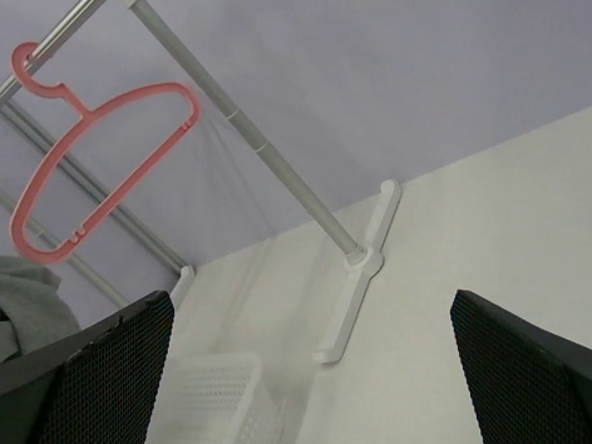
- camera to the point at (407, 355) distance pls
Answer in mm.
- 578 millimetres
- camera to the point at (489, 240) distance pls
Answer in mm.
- 629 millimetres
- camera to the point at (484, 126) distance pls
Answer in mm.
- 762 millimetres
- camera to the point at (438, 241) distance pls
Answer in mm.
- 696 millimetres
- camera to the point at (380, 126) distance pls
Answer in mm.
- 815 millimetres
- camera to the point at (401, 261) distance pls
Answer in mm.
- 715 millimetres
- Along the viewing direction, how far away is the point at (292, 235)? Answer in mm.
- 1004 millimetres
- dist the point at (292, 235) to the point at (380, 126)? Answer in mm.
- 303 millimetres
